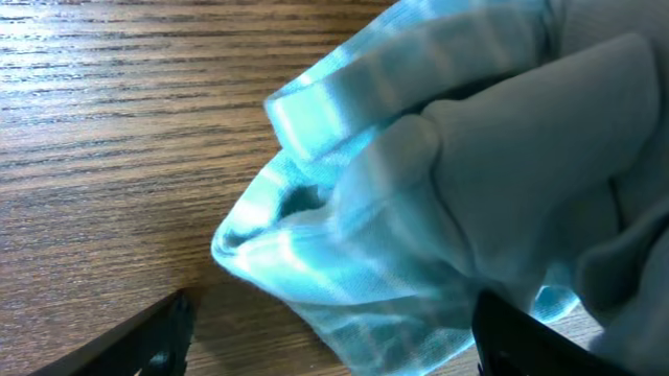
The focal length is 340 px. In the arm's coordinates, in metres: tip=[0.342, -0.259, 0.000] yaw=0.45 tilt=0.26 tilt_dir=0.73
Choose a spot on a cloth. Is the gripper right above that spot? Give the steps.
Cloth: at (465, 177)
Spot straight below the gripper: (332, 309)
Offset right in the image ≈ 0.026 m
Offset up in the image ≈ 0.043 m
Image right, in the arm's axes = (cos(yaw), sin(yaw)) = (cos(0.45), sin(0.45)) = (0.900, 0.435)
Image up, in the arm's axes = (-sin(yaw), cos(yaw)) = (-0.435, 0.900)
Move = offset right × image right + offset up × image up = 0.026 × (0.900, 0.435) + 0.043 × (-0.435, 0.900) = (0.005, 0.050) m
New position = tip + move = (0.342, -0.259) + (0.005, 0.050) = (0.347, -0.209) m
Length of the move = √(0.005² + 0.050²) = 0.050 m
Lined up (within 0.02 m)? 0.050 ≥ 0.02, so no
